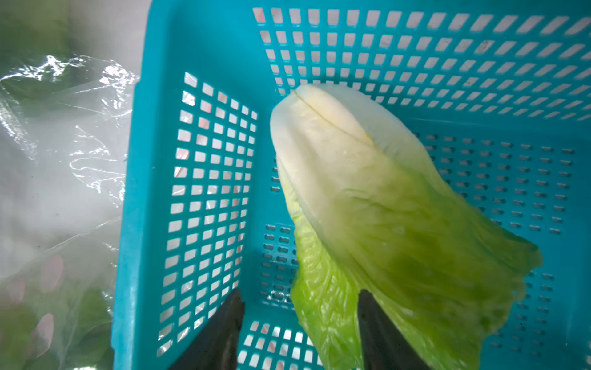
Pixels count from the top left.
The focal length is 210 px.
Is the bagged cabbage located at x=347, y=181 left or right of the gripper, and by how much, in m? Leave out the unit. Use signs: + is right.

+0.027

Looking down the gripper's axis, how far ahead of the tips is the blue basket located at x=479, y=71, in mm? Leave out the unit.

86

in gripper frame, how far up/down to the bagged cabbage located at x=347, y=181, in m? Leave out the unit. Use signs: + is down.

-0.036

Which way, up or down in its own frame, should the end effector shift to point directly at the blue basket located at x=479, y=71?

up

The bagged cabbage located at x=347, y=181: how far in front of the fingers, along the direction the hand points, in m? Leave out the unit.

0.043

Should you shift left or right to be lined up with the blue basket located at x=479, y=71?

right

